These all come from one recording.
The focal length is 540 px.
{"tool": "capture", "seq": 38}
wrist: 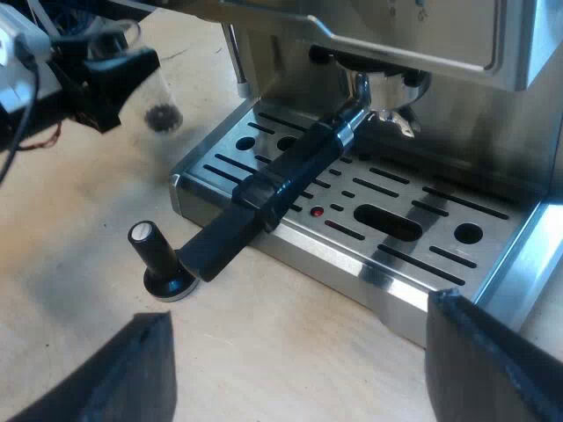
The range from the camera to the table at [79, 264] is 21 in.
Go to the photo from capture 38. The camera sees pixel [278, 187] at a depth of 12 in.
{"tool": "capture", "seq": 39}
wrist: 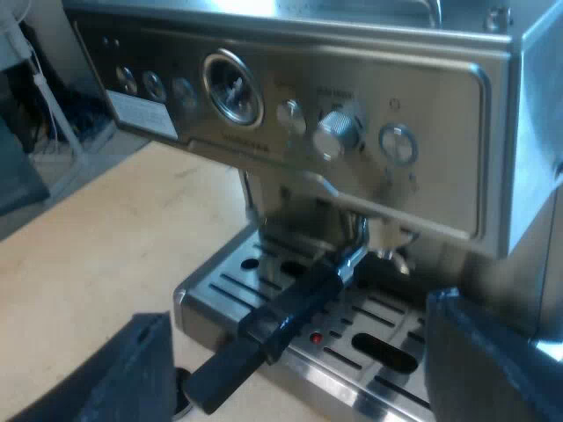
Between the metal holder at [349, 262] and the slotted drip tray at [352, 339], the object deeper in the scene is the slotted drip tray.
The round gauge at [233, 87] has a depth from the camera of 12 in.
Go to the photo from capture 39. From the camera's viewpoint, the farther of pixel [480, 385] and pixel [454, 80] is pixel [454, 80].
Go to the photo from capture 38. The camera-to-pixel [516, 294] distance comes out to 14 in.
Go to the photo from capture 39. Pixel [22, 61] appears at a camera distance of 89 in.
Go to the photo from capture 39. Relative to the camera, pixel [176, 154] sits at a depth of 33 in.
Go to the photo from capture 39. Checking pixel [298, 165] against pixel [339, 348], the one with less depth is pixel [298, 165].
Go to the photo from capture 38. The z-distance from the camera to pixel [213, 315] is 18 in.
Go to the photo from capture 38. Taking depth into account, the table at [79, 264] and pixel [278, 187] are 12 in apart.
